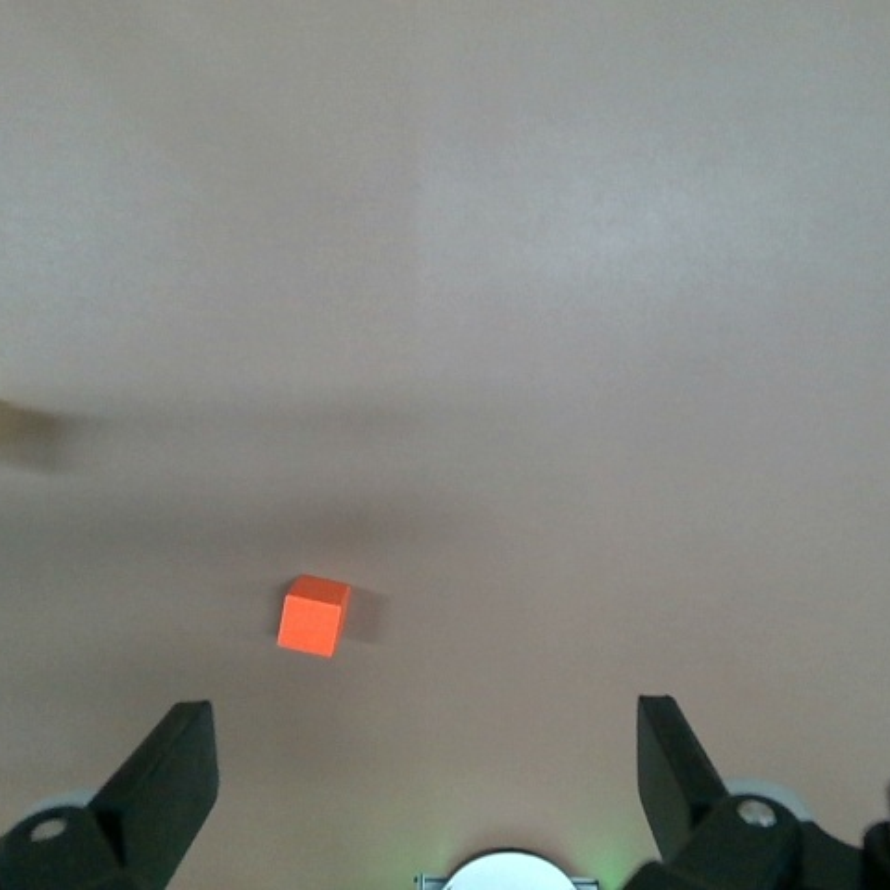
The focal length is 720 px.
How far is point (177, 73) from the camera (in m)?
0.578
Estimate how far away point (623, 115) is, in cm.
57.9
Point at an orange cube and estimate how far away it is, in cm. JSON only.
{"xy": [310, 625], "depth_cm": 62.1}
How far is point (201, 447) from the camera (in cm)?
64.0
